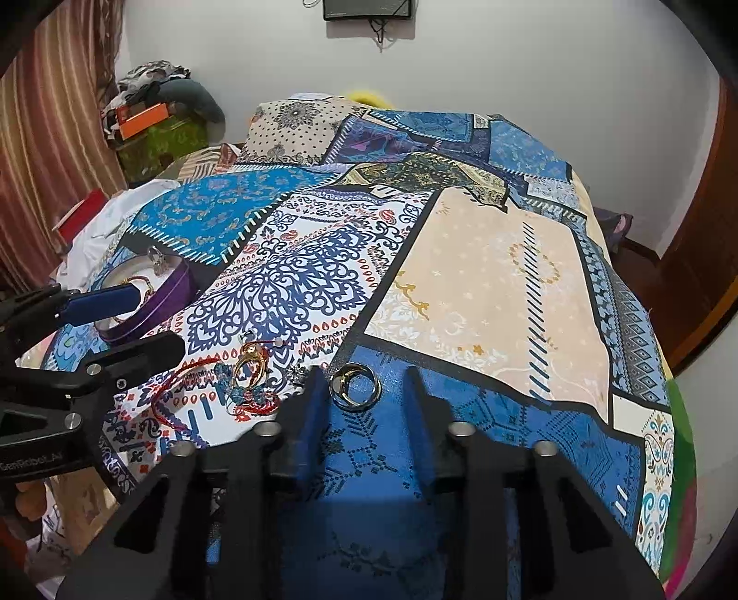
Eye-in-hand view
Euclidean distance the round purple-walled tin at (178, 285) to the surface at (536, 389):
0.26 meters
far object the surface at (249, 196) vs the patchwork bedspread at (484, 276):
the surface at (249, 196)
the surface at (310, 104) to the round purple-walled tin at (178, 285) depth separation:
0.33 meters
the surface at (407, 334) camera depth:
0.14 meters
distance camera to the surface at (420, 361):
0.13 meters
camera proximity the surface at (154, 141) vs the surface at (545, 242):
the surface at (545, 242)
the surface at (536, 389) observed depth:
0.12 meters
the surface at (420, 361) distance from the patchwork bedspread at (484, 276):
0.09 meters
